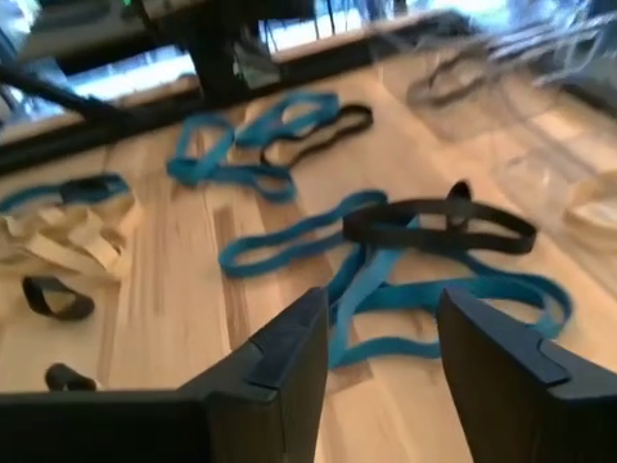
Looking at this photo, is the spot at (x=100, y=26) farther from the camera than the spot at (x=436, y=210)? Yes
Looking at this photo, is the spot at (x=536, y=279) farther from the camera than the spot at (x=360, y=205)? No
Looking at this photo, is the spot at (x=145, y=278) farther from the camera than the spot at (x=117, y=116)? No
Quick one: depth of the spot at (x=76, y=297)? 0.349 metres
